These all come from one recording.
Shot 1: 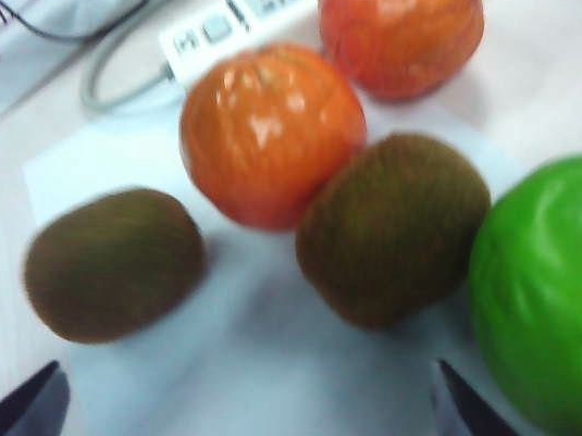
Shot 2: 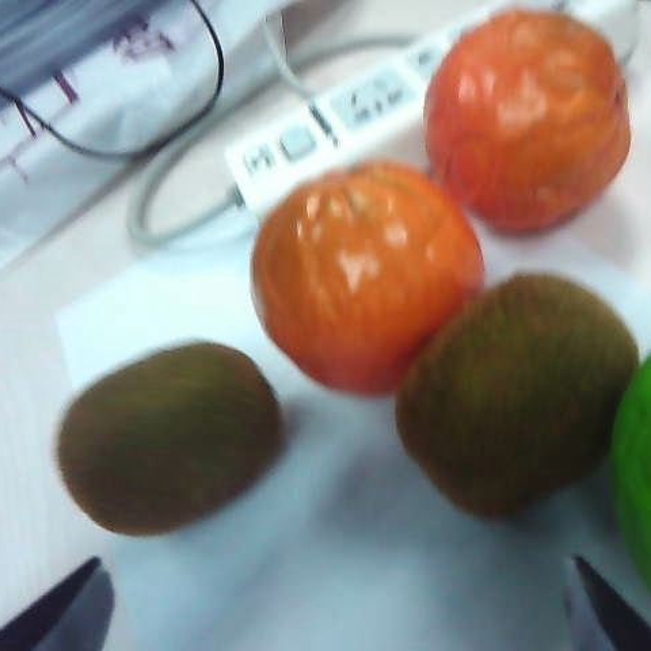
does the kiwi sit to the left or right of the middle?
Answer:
Right
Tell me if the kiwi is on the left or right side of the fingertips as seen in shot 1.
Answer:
Right
